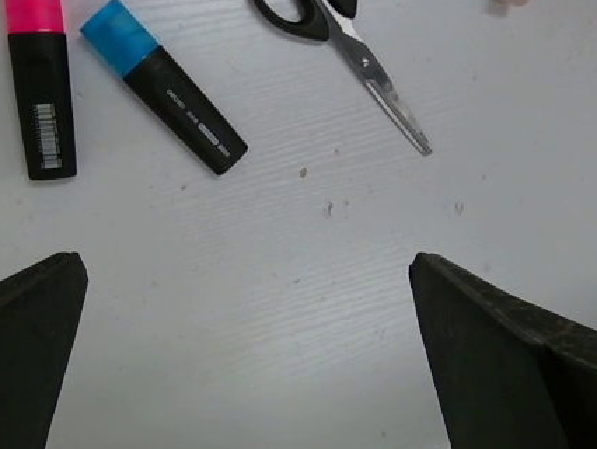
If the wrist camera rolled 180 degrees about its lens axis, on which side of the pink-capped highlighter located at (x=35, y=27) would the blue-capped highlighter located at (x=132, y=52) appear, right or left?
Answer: Left
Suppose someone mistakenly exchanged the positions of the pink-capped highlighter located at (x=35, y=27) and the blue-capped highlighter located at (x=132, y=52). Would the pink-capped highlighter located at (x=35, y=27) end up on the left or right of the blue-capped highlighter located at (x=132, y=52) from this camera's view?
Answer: Right
